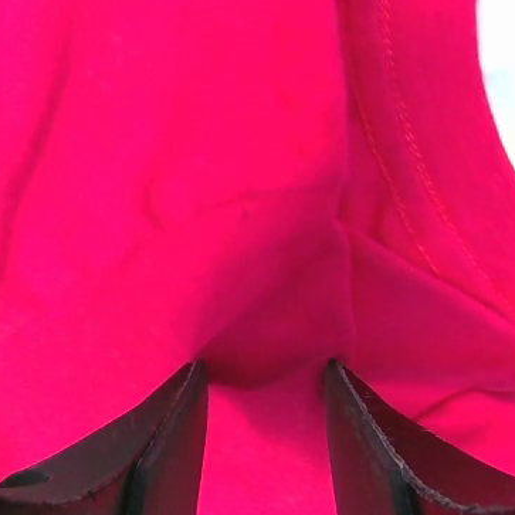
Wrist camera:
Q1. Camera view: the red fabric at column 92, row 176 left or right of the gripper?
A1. left

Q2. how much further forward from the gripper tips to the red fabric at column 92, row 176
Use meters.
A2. 0.024

